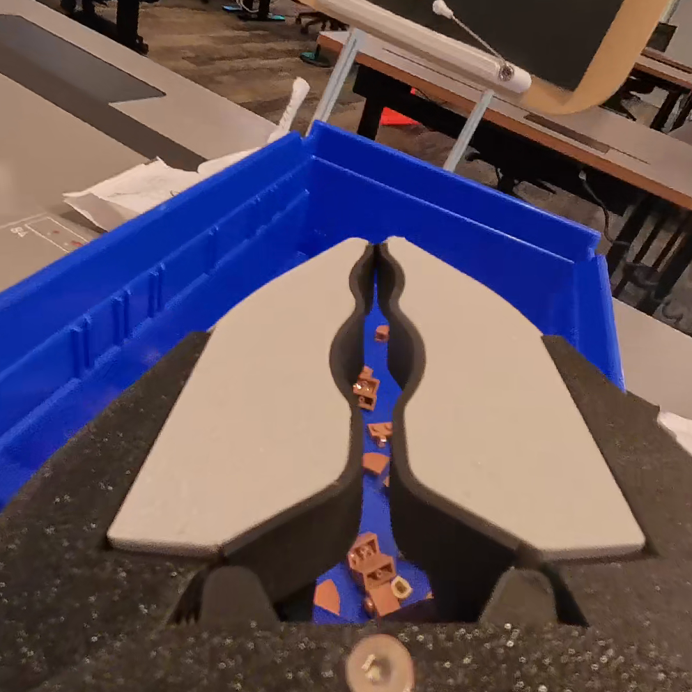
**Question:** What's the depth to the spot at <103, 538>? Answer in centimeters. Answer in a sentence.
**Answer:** The spot at <103, 538> appears at a camera distance of 6.8 centimeters.

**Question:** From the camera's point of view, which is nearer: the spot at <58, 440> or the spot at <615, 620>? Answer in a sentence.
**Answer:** Of the spot at <615, 620> and the spot at <58, 440>, the one nearer the lens is the spot at <615, 620>.

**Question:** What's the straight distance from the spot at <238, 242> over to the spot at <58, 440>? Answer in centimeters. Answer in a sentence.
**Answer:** Measured point to point, the spot at <238, 242> and the spot at <58, 440> are 14.5 centimeters apart.

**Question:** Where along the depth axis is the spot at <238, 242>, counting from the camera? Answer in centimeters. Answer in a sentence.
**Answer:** The z-distance from the camera to the spot at <238, 242> is 32.6 centimeters.

